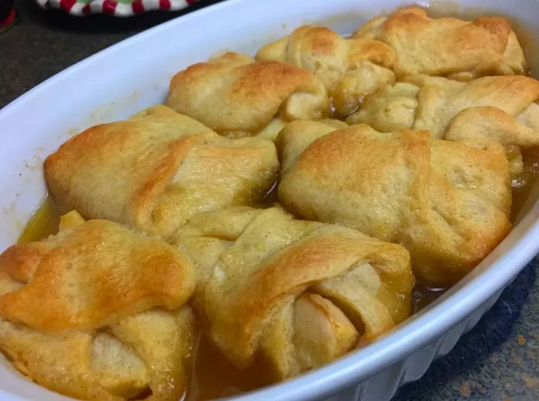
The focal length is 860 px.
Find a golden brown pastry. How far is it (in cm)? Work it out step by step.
Location: (293, 285)
Opposite edges: (178, 244), (409, 306)
Apparent span = √((409 − 178)² + (306 − 244)²) = 239 px
Actual span ≈ 8.5 cm
Distance from the camera = focal length × actual span / apparent span = 860 × 8.5 / 239 = 30.6 cm
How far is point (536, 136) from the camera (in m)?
0.368
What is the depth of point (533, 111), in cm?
37.5
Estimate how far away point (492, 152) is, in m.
0.351
